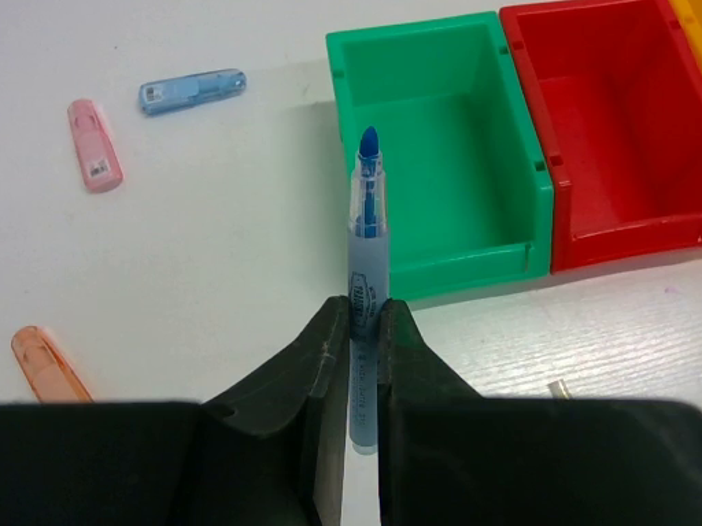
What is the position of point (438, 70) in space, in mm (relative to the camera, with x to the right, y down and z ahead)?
(65, -143, 390)

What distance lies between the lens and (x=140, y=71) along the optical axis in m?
0.453

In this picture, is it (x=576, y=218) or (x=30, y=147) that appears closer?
(x=576, y=218)

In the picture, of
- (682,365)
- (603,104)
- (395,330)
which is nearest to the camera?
(395,330)

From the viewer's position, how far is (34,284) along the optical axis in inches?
15.64

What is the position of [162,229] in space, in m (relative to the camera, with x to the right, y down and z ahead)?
(-0.139, -0.025, 0.405)

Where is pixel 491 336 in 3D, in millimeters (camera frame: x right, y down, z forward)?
(96, 50, 360)

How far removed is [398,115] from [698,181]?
0.219 meters

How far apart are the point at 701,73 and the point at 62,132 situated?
473mm

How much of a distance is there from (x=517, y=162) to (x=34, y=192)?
1.178ft

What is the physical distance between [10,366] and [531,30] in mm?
429

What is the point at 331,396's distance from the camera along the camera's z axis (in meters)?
0.093

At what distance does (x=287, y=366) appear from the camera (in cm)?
9.6

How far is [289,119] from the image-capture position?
1.406 feet

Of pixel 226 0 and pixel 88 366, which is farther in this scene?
pixel 226 0

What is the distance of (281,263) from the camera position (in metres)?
0.389

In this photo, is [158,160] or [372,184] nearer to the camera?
[372,184]

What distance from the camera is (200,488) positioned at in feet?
0.135

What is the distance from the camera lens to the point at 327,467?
0.088m

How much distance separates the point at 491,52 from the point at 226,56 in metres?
0.226

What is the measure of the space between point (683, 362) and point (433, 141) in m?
0.235

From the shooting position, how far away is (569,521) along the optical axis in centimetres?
3.0

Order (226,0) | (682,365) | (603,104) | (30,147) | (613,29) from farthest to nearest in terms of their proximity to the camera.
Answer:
(226,0), (30,147), (603,104), (613,29), (682,365)
